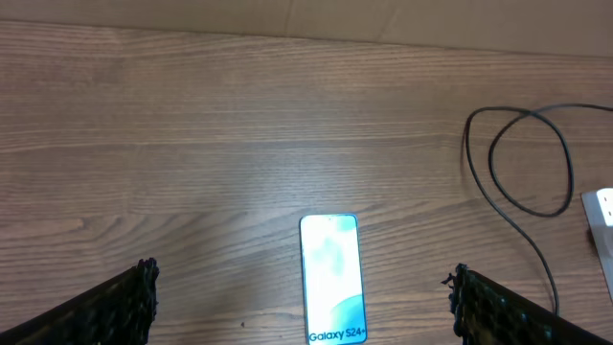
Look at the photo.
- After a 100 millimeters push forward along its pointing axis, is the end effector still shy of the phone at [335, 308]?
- yep
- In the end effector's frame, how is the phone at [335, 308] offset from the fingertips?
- right: 3.5 centimeters, down: 24.3 centimeters, forward: 19.8 centimeters
